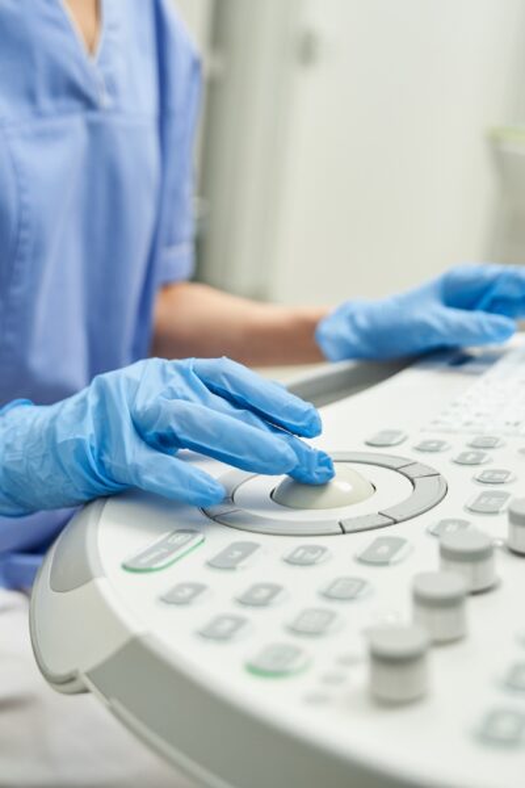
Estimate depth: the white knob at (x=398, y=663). The depth is 46.3cm.
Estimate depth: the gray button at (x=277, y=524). The depth is 58.5cm.
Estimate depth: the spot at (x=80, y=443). The depth is 66.6cm.
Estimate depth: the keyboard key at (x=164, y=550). The depth is 56.3cm.
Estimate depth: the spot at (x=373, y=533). The depth is 57.0cm.
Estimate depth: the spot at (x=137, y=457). The depth is 63.3cm.
